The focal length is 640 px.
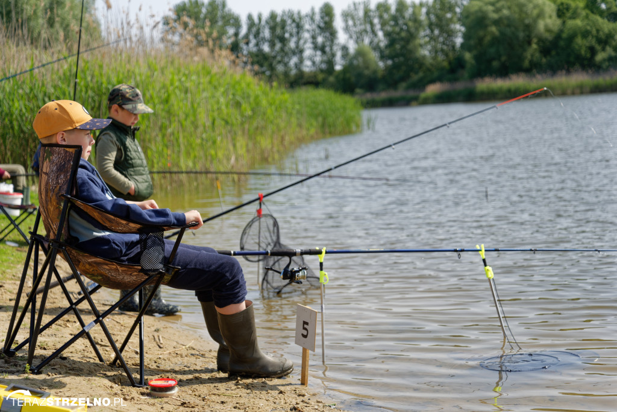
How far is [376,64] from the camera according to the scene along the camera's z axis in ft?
251

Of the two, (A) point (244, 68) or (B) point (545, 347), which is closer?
(B) point (545, 347)

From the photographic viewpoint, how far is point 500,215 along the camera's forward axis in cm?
902

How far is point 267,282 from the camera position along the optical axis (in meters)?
5.51

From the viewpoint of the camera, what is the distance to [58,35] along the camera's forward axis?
1050 centimetres

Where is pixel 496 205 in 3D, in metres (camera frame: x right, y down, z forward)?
(2.91, -0.01, 9.83)

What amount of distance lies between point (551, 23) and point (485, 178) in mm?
45577

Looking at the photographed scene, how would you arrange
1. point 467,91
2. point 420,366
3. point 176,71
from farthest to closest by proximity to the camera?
point 467,91
point 176,71
point 420,366

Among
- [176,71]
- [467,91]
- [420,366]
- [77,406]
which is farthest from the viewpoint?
[467,91]

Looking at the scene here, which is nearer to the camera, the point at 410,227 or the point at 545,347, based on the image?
the point at 545,347

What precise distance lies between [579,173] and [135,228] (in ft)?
36.8

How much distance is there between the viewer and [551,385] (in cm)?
346

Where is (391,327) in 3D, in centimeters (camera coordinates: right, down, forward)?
(60, 88, 458)

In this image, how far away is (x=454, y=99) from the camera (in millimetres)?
50781

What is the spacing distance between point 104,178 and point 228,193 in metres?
7.16

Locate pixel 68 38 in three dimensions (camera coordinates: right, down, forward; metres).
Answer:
(-4.02, -2.80, 10.63)

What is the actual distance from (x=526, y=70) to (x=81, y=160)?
2196 inches

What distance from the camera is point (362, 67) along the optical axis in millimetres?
75125

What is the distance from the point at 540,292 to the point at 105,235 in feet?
12.5

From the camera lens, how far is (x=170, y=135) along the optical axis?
10672mm

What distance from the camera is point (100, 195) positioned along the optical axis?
2.87m

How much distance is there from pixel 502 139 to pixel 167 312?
16.5m

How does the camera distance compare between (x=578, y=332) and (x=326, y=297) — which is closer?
(x=578, y=332)
